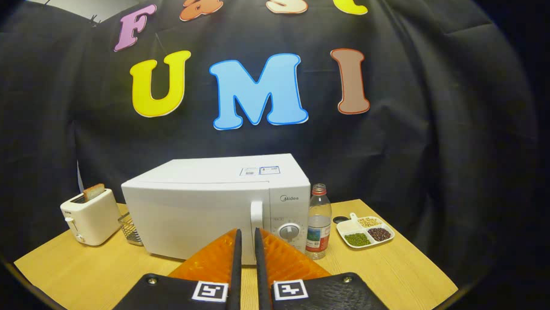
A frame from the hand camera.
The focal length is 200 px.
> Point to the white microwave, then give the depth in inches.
column 202, row 210, 13.0 in
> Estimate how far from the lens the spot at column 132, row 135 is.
Roughly 27.5 in from the viewpoint.
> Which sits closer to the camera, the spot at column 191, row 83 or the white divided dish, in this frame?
The white divided dish, it seems.
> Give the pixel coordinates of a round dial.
column 289, row 232
